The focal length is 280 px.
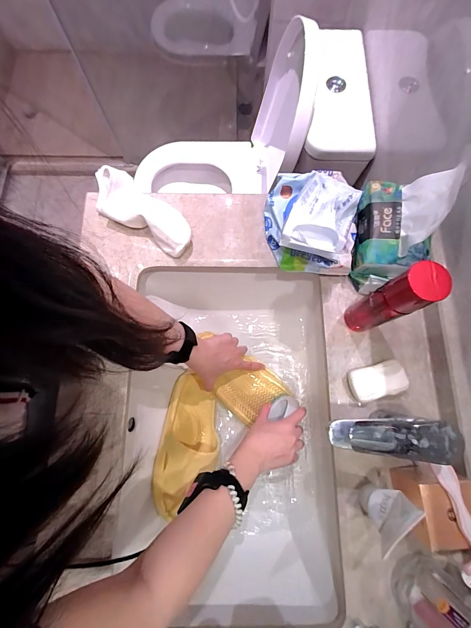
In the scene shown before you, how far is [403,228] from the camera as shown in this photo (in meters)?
0.42

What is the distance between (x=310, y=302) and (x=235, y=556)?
47.3 centimetres

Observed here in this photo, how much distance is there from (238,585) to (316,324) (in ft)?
1.51

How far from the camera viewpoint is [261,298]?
58.1cm

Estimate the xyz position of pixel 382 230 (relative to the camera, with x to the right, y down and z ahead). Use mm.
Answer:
(220, -125, 423)

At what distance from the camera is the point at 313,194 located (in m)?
0.43

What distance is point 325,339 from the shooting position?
45.1 centimetres

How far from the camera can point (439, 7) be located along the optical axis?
65.5 centimetres

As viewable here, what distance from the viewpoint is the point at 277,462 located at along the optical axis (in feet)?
1.49

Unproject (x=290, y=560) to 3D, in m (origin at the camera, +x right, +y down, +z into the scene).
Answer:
(0.093, 0.413, 0.469)

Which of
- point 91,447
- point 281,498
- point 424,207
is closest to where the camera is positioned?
point 91,447

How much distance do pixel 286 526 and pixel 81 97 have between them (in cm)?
184.3

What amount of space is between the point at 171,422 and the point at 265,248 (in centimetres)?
35.1

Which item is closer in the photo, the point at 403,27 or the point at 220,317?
the point at 220,317

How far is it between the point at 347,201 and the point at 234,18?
5.317ft

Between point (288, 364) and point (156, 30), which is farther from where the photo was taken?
point (156, 30)

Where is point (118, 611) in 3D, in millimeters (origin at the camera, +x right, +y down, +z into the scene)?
(-91, 233, 220)

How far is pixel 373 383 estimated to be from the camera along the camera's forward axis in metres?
0.41

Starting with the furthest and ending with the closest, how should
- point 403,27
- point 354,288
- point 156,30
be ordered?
point 156,30
point 403,27
point 354,288

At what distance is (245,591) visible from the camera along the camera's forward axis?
43.4 centimetres

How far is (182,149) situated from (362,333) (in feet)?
3.40

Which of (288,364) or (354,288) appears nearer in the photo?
(354,288)

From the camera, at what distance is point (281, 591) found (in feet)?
1.42
